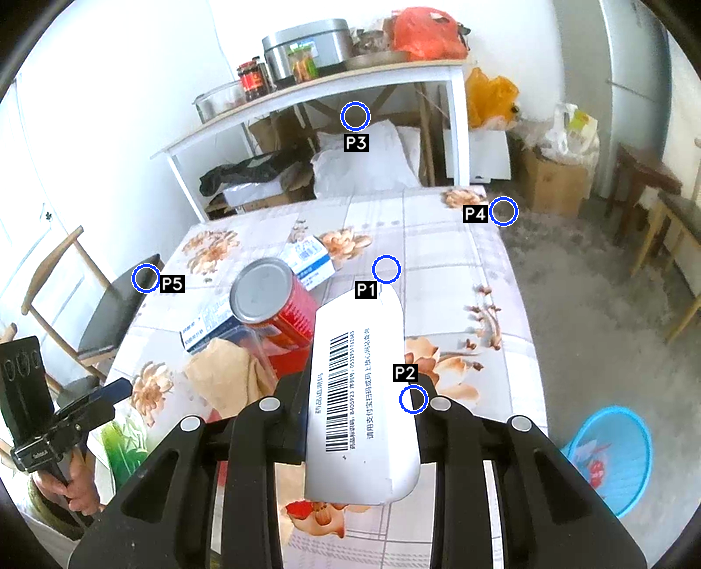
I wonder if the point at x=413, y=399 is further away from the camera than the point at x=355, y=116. No
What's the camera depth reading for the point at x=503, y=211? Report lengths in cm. The camera is 114.3 centimeters from the point at x=503, y=211.
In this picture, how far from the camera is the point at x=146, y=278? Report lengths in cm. Roughly 68.4 centimeters from the viewpoint.
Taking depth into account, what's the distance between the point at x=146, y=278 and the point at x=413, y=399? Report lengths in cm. roughly 92.6 centimeters
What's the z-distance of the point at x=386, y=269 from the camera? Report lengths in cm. It's roughly 34.5 centimeters from the lens.
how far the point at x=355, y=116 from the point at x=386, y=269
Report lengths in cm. Just about 156.6 centimeters.
